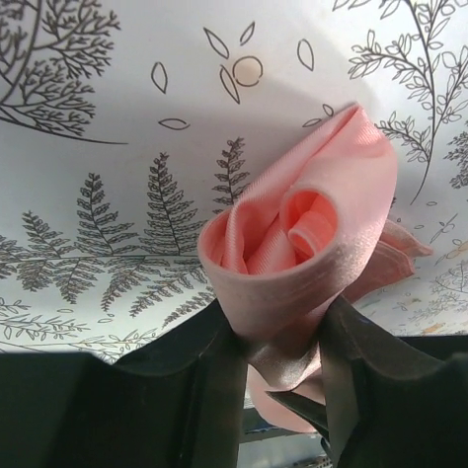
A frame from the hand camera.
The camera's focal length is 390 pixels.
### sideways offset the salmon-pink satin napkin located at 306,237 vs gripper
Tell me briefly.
About 0.3 inches right, I think.

